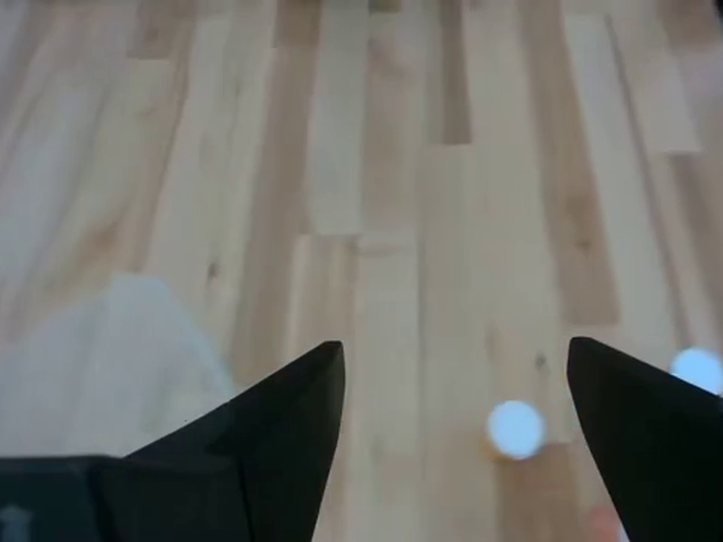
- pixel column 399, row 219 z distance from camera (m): 0.356
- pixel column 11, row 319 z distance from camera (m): 0.355
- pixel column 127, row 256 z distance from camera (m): 0.367
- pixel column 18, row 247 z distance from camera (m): 0.381
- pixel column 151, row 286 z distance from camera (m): 0.354
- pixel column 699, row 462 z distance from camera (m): 0.059
